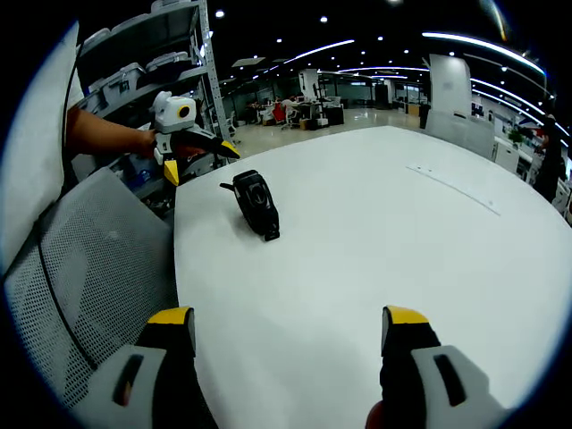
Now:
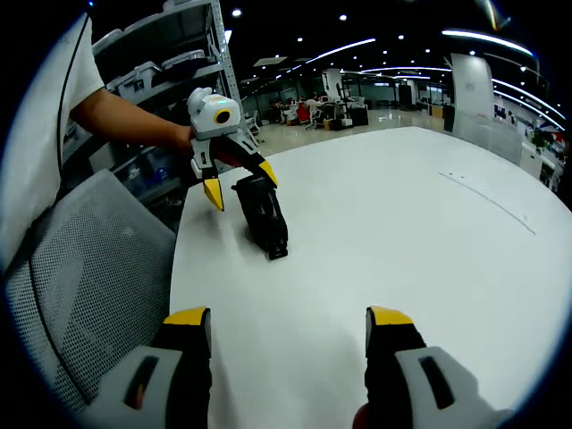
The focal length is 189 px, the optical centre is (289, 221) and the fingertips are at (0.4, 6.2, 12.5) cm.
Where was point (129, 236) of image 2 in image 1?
[130, 230]
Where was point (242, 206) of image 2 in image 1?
[238, 199]
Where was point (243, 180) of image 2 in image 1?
[240, 175]
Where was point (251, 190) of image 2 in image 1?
[248, 184]
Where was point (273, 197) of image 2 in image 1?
[267, 189]
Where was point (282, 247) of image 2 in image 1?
[275, 230]
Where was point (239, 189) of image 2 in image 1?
[237, 183]
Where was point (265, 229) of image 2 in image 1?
[259, 217]
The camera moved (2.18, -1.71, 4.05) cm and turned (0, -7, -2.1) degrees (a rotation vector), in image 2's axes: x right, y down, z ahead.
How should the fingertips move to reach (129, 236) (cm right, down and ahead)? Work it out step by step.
Same point in image 1: (130, 230)
Lens distortion: too large to triangulate
Estimated depth ≈ 21.0 cm
Right of the camera ≈ -24.4 cm
Down from the camera ≈ 2.3 cm
Offset = (right, down, depth) - fingertips = (-24.4, 2.3, 21.0) - (0.4, 6.2, 12.5) = (-24.8, -3.9, 8.5) cm
Between the fingers? no
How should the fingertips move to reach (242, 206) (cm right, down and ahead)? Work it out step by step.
Same point in image 1: (238, 199)
Lens distortion: small
With the camera's turn undone = (238, 199) rotated by (0, 7, 2.1) degrees = (263, 198)
Parallax in x = 263 - 242 = 21 px
Pixels from centre = 263 - 289 = -26 px
Depth = (focal length × move right - pixels from centre × move ahead) / parallax = (189 × 2.18 - (-26) × 4.05) / 21 = (412.02 - (-105.3)) / 21 = 517.32 / 21 = 24.6 cm
Right of the camera = (x - centre x) × depth / focal length = (242 - 289) × 24.6 / 189 = -6.1 cm
Down from the camera = (y - centre y) × depth / focal length = (206 - 221) × 24.6 / 189 = -2.0 cm
Offset = (right, down, depth) - fingertips = (-6.1, -2.0, 24.6) - (0.4, 6.2, 12.5) = (-6.5, -8.2, 12.1) cm
Between the fingers? no
